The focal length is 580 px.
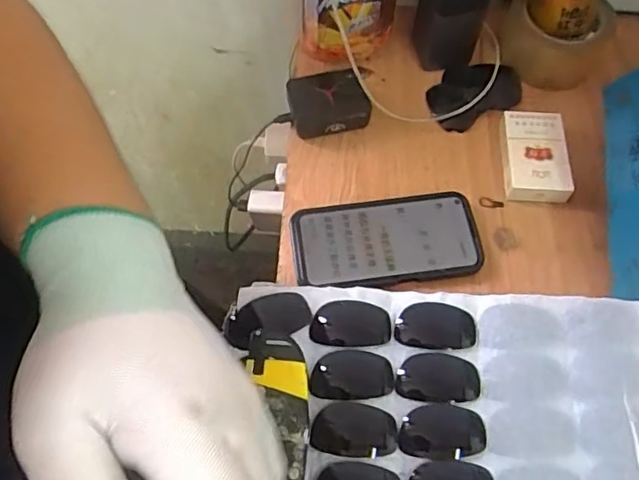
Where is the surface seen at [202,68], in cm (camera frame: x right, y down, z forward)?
(-16.1, -23.6, 80.0)

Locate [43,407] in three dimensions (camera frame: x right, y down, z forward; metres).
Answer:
(-0.090, 0.054, 0.189)

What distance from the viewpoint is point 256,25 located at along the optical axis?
728mm

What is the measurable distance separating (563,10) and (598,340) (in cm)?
33.3

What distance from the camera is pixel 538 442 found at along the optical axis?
0.37 m

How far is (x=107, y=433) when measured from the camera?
192 millimetres

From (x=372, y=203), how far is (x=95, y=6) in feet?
1.45

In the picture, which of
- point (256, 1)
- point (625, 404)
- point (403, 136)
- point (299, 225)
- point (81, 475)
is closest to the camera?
point (81, 475)

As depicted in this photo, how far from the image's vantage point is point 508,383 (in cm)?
38.8

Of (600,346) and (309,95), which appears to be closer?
(600,346)

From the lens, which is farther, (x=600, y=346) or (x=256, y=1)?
(x=256, y=1)

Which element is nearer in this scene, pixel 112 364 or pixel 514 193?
pixel 112 364

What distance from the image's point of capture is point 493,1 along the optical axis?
674mm

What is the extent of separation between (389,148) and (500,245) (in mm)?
144

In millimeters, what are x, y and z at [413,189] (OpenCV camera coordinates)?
(89, -48, 551)

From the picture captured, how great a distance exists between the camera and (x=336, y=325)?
431 mm

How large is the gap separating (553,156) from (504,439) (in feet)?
0.94

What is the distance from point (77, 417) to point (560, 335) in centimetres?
32.5

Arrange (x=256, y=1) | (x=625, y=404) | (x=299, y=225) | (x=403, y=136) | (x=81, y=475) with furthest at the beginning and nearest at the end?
(x=256, y=1) → (x=403, y=136) → (x=299, y=225) → (x=625, y=404) → (x=81, y=475)

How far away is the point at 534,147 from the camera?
1.814 feet

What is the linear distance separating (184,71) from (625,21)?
554 millimetres

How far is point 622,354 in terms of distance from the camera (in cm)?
39.0

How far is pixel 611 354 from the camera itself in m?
0.39
